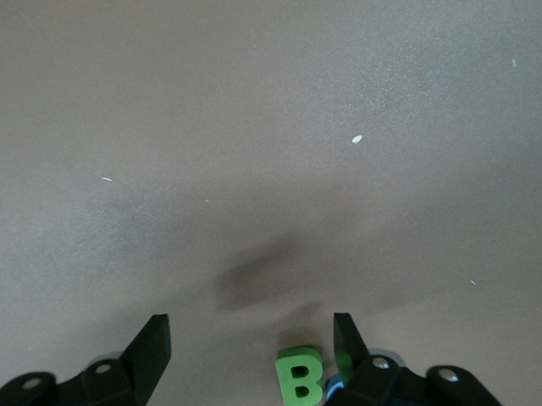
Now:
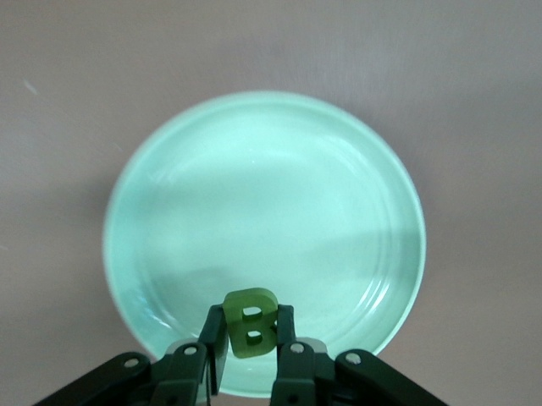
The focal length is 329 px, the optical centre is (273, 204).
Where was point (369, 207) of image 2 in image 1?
out of view
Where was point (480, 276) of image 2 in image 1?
out of view
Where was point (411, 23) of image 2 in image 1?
out of view
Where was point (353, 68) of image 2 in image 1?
out of view
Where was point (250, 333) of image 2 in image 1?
moved
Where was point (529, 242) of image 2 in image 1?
out of view
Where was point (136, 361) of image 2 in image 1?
on the gripper
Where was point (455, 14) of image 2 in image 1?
out of view
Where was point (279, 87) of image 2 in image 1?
out of view
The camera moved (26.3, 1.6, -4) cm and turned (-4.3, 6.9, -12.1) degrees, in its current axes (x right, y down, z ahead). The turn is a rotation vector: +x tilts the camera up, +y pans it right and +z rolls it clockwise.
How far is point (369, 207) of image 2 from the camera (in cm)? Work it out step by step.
Same point in image 1: out of view, so can't triangulate
Depth by eye ≈ 22.0 cm
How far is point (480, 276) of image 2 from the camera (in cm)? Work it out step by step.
Same point in image 1: out of view, so can't triangulate
Depth by eye ≈ 23.8 cm
